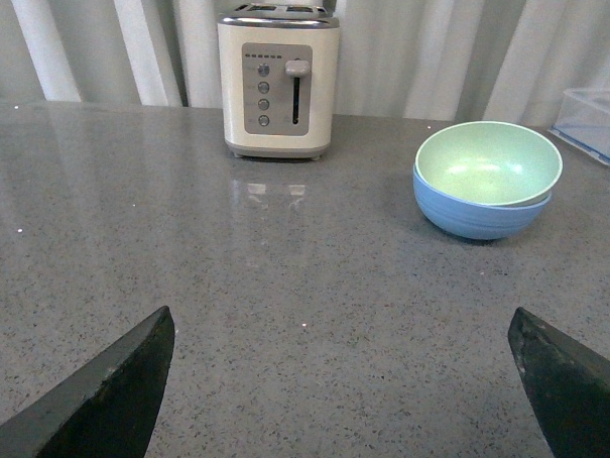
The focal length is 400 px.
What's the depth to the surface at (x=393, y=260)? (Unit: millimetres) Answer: 375 mm
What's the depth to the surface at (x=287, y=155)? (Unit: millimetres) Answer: 545 mm
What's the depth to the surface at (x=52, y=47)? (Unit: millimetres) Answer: 724 mm
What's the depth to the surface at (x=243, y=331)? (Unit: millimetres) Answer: 290 mm
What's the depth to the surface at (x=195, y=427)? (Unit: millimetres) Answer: 225 mm
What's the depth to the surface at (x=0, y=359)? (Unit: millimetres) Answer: 259 mm
